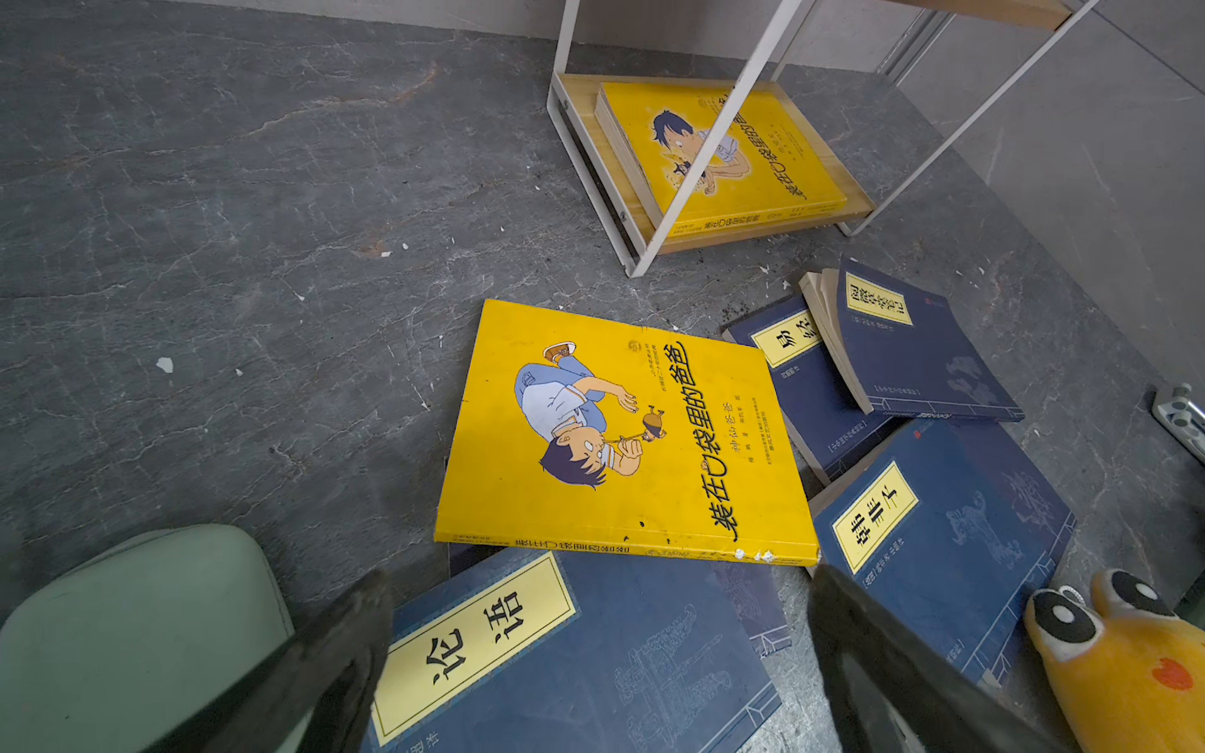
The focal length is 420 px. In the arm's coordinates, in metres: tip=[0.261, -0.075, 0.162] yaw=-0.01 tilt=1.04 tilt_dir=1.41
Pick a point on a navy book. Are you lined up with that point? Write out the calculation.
Navy book: pixel (573, 651)
Where the gripper would land, going straight down: (533, 622)
Error right in the image: about 0.019 m
Error up in the image: about -0.012 m
Image right, in the arm's axes = (cos(yaw), sin(yaw)) = (cos(-0.01), sin(-0.01)) = (1.000, -0.010)
Image up, in the arm's axes = (-sin(yaw), cos(yaw)) = (0.010, 1.000)
Move = error right * image right + error up * image up = 0.019 * (1.000, -0.010) + (-0.012) * (0.010, 1.000) = (0.019, -0.012) m
Goal = tip + move = (0.261, -0.075) + (0.019, -0.012) = (0.280, -0.087) m
Distance to move = sqrt(0.019^2 + (-0.012)^2) = 0.022 m
Lined up (within 0.02 m)? 0.022 >= 0.02, so no
